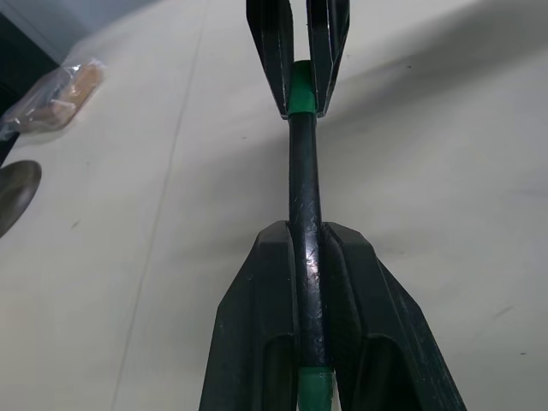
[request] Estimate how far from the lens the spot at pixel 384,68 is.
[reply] The camera is 10.6 in from the spot at pixel 384,68.
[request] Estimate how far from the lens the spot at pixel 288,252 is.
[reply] The camera is 3.0 in from the spot at pixel 288,252.
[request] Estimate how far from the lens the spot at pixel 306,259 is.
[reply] The camera is 3.4 in from the spot at pixel 306,259.
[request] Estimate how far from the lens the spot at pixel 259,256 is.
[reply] The camera is 2.9 in from the spot at pixel 259,256.
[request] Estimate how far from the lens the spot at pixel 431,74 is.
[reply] The camera is 9.7 in from the spot at pixel 431,74.
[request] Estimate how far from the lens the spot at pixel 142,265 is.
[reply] The camera is 10.7 in from the spot at pixel 142,265.
